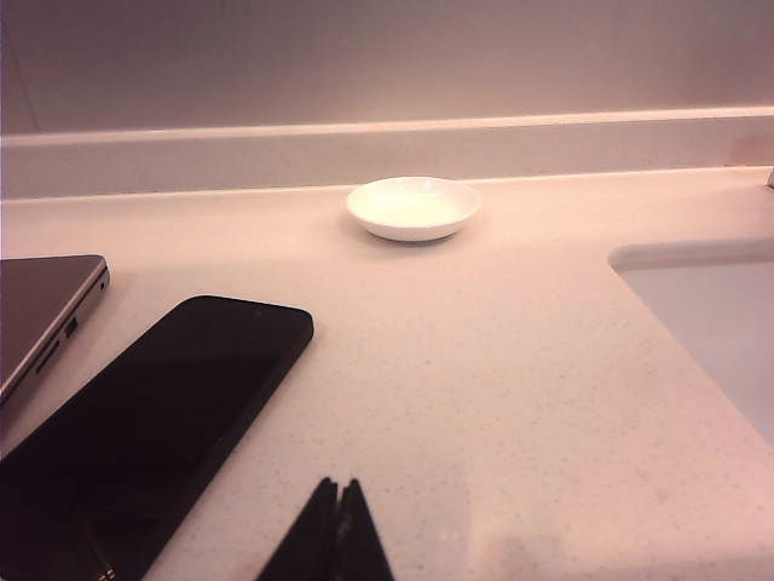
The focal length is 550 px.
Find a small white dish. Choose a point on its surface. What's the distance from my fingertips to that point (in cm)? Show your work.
Where the fingertips would meet: at (342, 502), depth ≈ 9.6 cm
Small white dish: at (415, 207), depth ≈ 44.1 cm
Ahead = object depth - fingertip depth = 44.1 - 9.6 = 34.5 cm
Right of the fingertips ≈ 2.6 cm
Down from the fingertips ≈ -10.2 cm
Total distance = √(ahead² + right² + down²) = √(34.5² + 2.6² + (-10.2)²) = 36.1 cm
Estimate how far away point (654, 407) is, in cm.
25.0
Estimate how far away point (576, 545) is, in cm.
19.0
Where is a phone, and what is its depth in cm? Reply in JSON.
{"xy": [157, 413], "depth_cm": 23.7}
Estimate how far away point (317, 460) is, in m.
0.224
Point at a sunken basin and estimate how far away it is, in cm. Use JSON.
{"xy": [714, 315], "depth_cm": 31.9}
